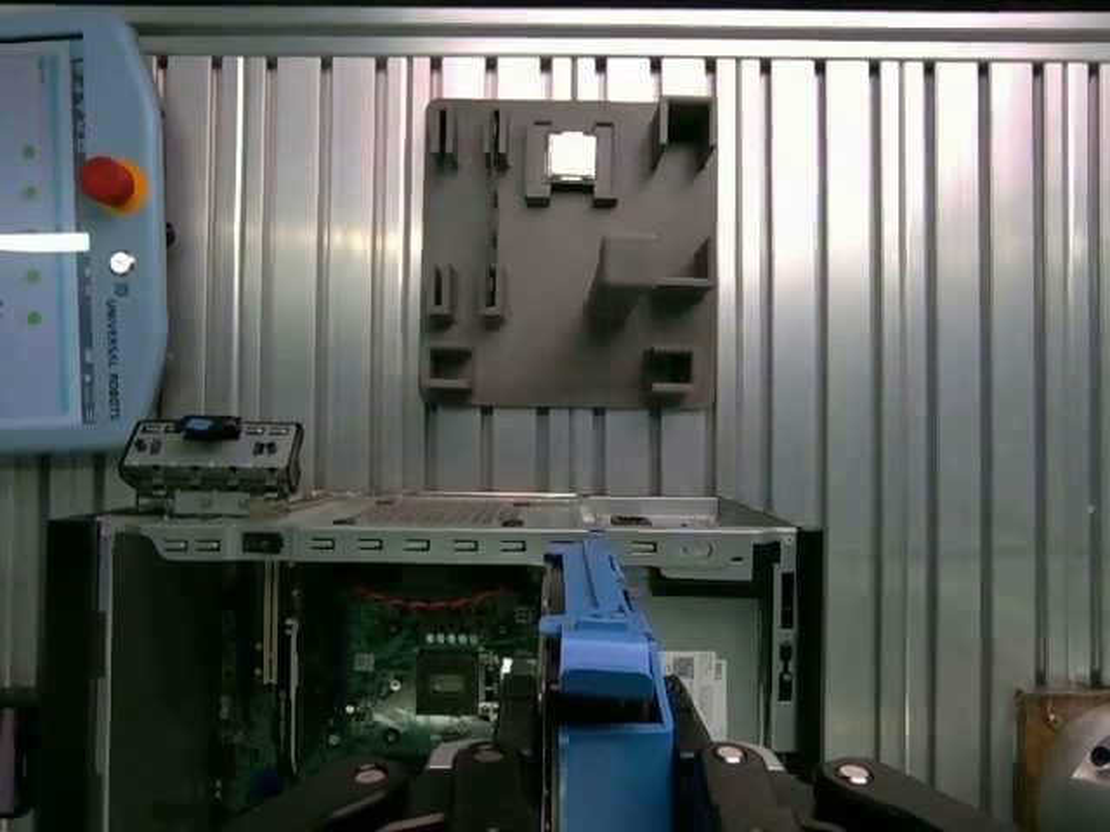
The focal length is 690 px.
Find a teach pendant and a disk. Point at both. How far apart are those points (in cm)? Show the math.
Teach pendant: pixel (78, 227), depth ~ 44.8 cm
Disk: pixel (599, 666), depth ~ 12.7 cm
Gap across the image ~ 36.7 cm
Depth gap = 44.8 - 12.7 = 32.1 cm
Distance = sqrt(gap across the image**2 + depth gap**2) = sqrt(36.7**2 + 32.1**2) = 48.8 cm
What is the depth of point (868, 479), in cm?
48.7
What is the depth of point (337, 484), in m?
0.48
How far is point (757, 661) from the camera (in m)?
0.33
